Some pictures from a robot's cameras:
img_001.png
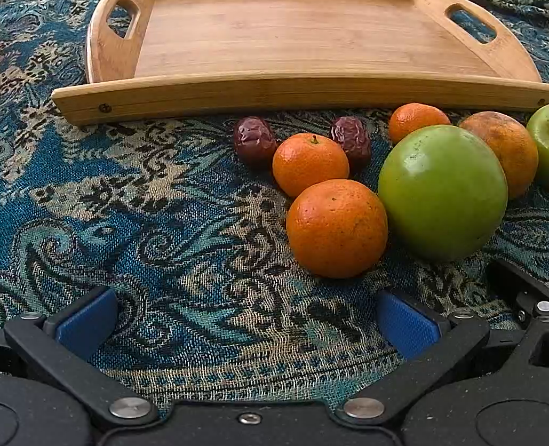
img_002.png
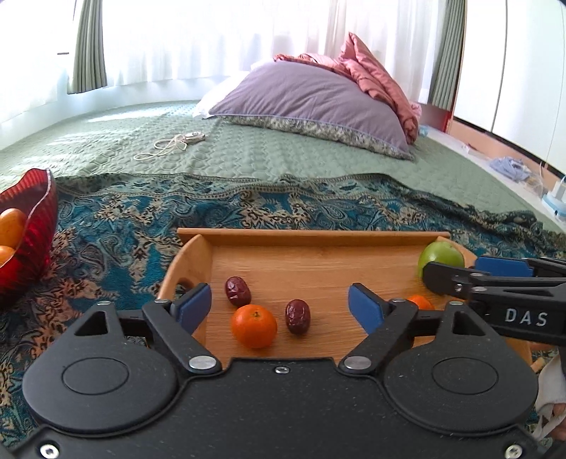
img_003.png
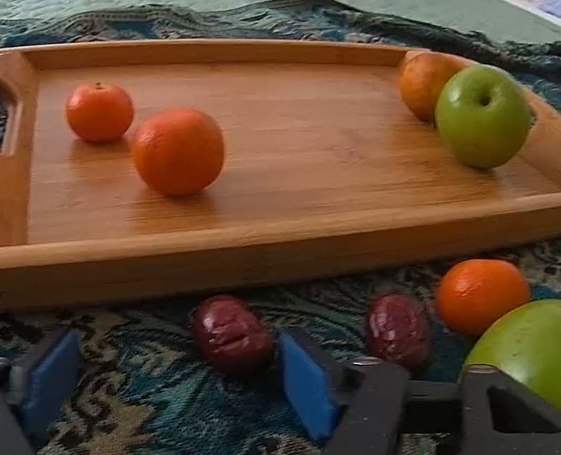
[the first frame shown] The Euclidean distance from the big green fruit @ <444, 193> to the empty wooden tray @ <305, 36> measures 0.212 meters.
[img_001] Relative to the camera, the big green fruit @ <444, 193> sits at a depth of 0.142 meters.
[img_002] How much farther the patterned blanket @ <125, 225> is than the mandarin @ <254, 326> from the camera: 0.121 meters.
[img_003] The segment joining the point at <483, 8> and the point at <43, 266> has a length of 0.979 meters.
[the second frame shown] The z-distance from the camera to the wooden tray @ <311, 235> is 0.305 meters.
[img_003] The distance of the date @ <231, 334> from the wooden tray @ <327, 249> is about 0.054 meters.
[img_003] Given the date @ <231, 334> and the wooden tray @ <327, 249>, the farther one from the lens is the wooden tray.
